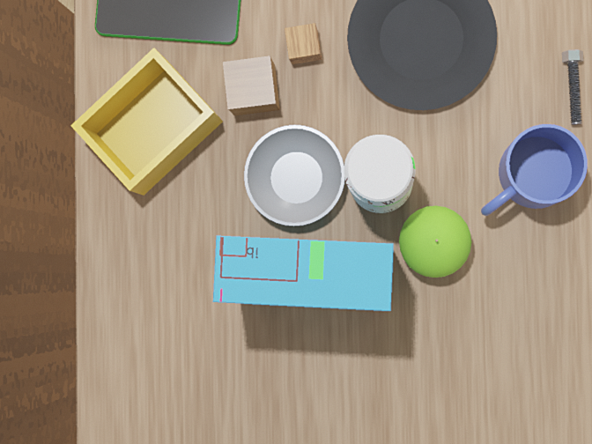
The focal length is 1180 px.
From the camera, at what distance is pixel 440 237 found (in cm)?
116.0

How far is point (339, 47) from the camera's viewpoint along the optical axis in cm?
124.4

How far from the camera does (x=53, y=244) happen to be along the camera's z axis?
193.6 centimetres

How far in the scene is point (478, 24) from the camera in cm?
122.2

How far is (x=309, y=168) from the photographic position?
1237 millimetres

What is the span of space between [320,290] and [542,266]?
0.29 metres

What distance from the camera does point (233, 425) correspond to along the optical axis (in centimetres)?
123.4

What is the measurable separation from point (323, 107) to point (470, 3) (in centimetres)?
18.7

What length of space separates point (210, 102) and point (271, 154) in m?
0.09

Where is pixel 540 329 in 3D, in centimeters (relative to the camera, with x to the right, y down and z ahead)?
(25.2, 11.1, 121.4)

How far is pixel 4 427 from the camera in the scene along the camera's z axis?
1.68 metres

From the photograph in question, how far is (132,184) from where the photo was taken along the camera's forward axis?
118.6cm

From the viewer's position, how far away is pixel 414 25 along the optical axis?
123.5 centimetres

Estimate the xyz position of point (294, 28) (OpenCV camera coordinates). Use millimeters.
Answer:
(-1, -200, 1216)

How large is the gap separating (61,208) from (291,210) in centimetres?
85.2

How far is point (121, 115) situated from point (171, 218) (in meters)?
0.12

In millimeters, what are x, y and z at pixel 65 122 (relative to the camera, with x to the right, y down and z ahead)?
(-397, -171, 2024)

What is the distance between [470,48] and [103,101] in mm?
383
